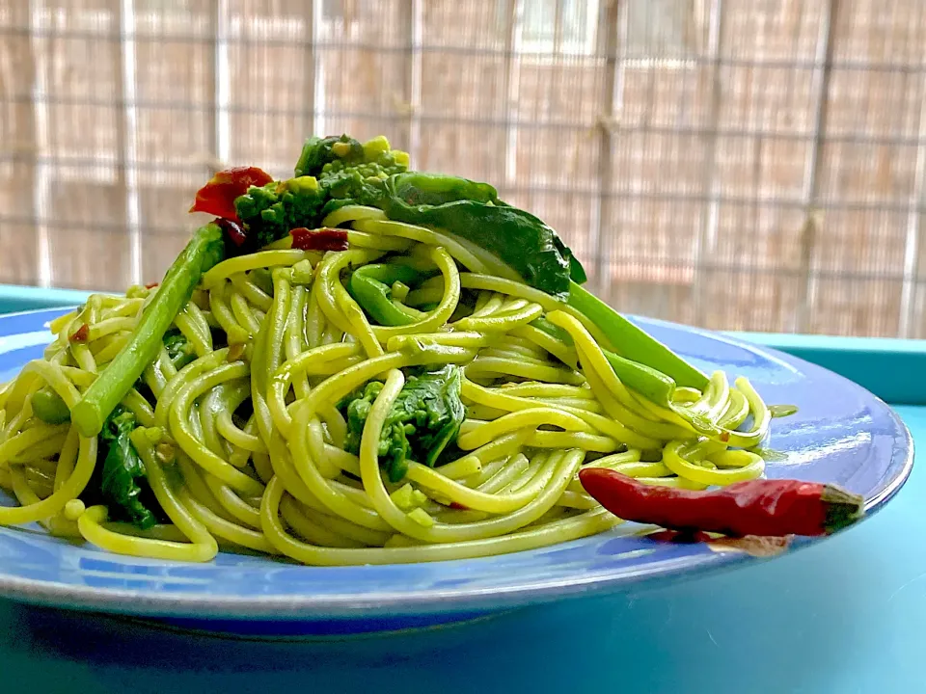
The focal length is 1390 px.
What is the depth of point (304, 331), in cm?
25.6
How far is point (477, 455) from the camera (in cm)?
24.5
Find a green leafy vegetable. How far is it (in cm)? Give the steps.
Location: (149, 331)
Edges: (80, 431), (219, 226)
Apparent span = sqrt((219 - 80)^2 + (431 - 226)^2) = 248 px
True span: about 4.4 cm
Distance from the camera = focal length * true span / apparent span = 1390 * 4.4 / 248 = 24.7 cm
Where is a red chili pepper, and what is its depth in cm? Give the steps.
Location: (727, 504)
Edges: (586, 491), (860, 514)
Apparent span = sqrt((860 - 586)^2 + (514 - 491)^2) = 275 px
True span: about 4.2 cm
Distance from the camera = focal length * true span / apparent span = 1390 * 4.2 / 275 = 21.2 cm
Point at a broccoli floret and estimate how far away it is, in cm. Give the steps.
Location: (319, 187)
Edges: (244, 224), (404, 152)
Apparent span = sqrt((404 - 244)^2 + (224 - 152)^2) = 175 px
True span: about 3.5 cm
Distance from the camera = focal length * true span / apparent span = 1390 * 3.5 / 175 = 27.8 cm
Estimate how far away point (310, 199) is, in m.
0.27
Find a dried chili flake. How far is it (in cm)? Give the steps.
Location: (228, 190)
Edges: (190, 211), (262, 170)
Apparent span = sqrt((262 - 190)^2 + (211 - 170)^2) = 83 px
True span: about 1.7 cm
Distance from the camera = focal length * true span / apparent span = 1390 * 1.7 / 83 = 28.5 cm
